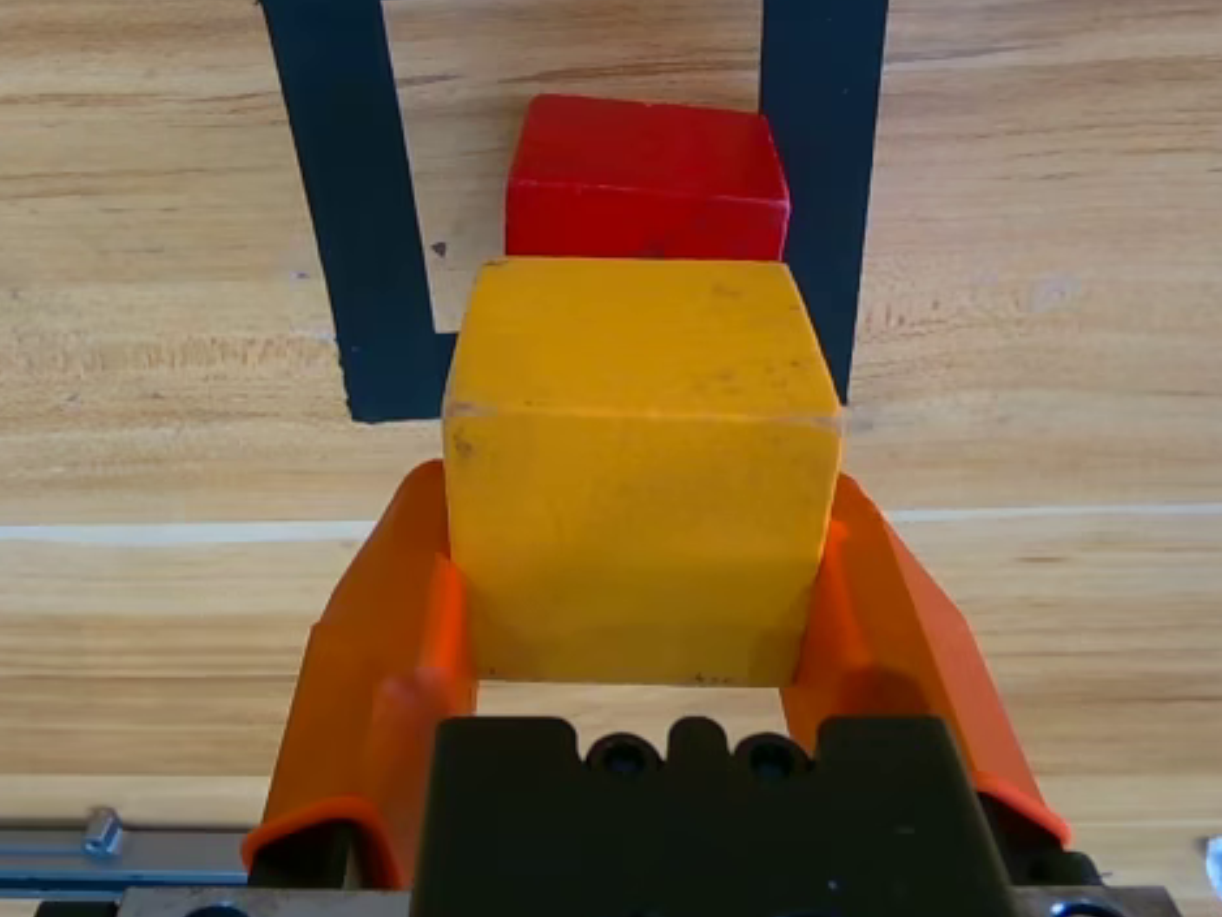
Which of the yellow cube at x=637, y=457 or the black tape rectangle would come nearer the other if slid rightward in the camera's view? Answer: the black tape rectangle
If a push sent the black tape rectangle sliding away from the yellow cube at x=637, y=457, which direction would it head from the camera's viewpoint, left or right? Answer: left
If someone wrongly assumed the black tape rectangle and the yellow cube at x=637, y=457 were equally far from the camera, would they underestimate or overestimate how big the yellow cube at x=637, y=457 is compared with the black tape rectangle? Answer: overestimate
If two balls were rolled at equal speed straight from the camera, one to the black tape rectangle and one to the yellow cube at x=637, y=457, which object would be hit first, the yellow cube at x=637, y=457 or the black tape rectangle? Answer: the yellow cube
